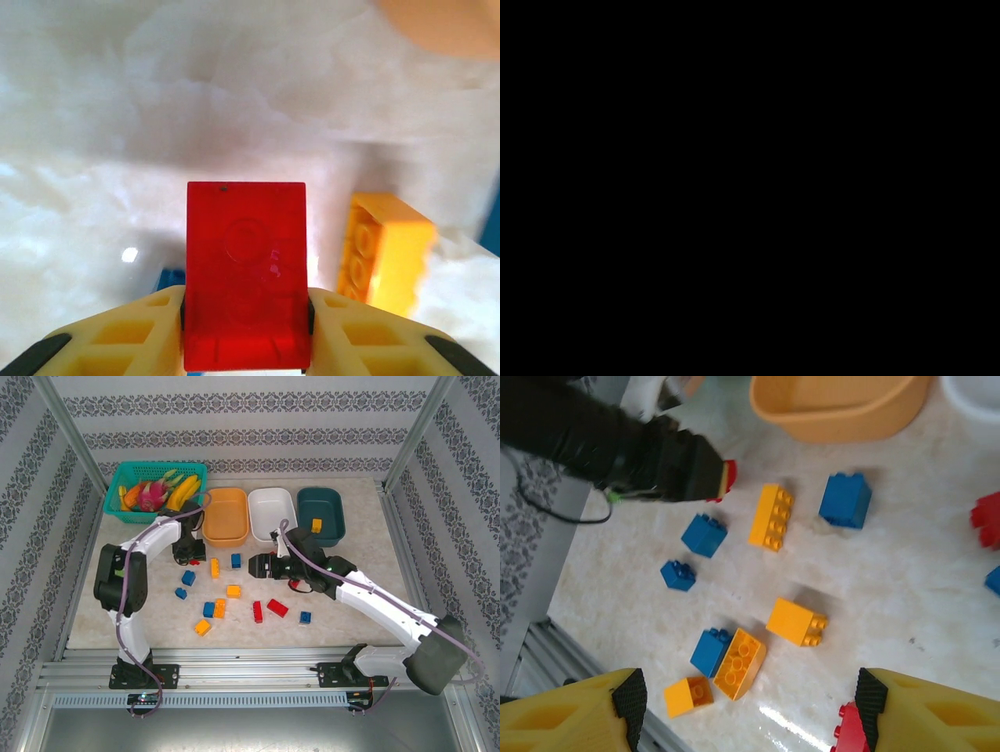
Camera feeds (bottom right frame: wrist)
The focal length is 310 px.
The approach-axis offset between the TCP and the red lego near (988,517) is 12.8 centimeters.
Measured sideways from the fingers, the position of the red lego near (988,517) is 16.0 centimeters right.
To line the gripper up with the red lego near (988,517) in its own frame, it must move 1.4 centimeters up.
